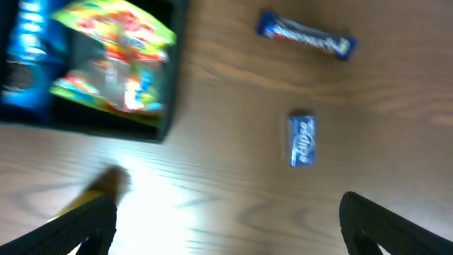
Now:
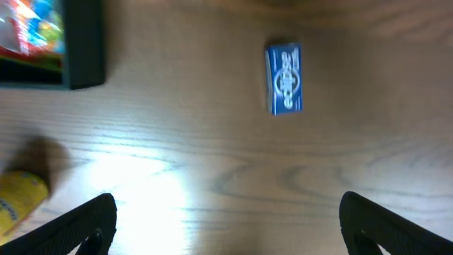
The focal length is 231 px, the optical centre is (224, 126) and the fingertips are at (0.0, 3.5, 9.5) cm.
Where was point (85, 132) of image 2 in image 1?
[149, 166]
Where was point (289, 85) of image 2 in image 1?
[305, 146]
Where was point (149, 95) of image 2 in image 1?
[200, 143]
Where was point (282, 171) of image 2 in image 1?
[294, 211]
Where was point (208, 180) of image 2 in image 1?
[236, 212]
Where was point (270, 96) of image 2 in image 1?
[288, 152]
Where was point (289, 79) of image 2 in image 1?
[305, 142]
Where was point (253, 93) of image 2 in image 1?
[276, 148]
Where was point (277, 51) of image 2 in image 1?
[297, 120]
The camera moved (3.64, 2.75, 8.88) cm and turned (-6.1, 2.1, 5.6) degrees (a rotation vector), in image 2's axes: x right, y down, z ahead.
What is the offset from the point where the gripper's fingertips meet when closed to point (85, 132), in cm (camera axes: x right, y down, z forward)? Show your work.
In image 1: (149, 166)
Lens distortion: small
Corrected for the turn = (149, 166) rotated by (6.1, -2.1, -5.6) degrees = (144, 149)
Shift in x = 144 - 85 = 59 px
Pixels from centre = 144 - 224 = -80 px
Depth = (focal length · move right - pixels from centre · move ahead) / shift = (231 · 3.64 - (-80) · 8.88) / 59 = (840.84 - (-710.4)) / 59 = 1551.24 / 59 = 26.3 cm
Right of the camera ≈ -16.0 cm
Down from the camera ≈ 0.7 cm
From the fingertips = (right, down, depth) - fingertips = (-16.0, 0.7, 26.3) - (0.0, 3.5, 9.5) = (-16.0, -2.8, 16.8) cm
Between the fingers? no
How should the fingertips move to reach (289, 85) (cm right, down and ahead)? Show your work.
In image 1: (305, 146)
Lens distortion: small
Corrected for the turn = (305, 146) rotated by (6.1, -2.1, -5.6) degrees = (296, 114)
Shift in y = 114 - 85 = 29 px
Pixels from centre = 114 - 126 = -12 px
Depth = (focal length · move down - pixels from centre · move ahead) / shift = (231 · 2.75 - (-12) · 8.88) / 29 = (635.25 - (-106.56)) / 29 = 741.81 / 29 = 25.6 cm
Right of the camera = (x - centre x) · depth / focal length = (289 - 224) · 25.6 / 231 = 7.2 cm
Down from the camera = (y - centre y) · depth / focal length = (85 - 126) · 25.6 / 231 = -4.5 cm
From the fingertips = (right, down, depth) - fingertips = (7.2, -4.5, 25.6) - (0.0, 3.5, 9.5) = (7.2, -8.0, 16.1) cm
Between the fingers? no
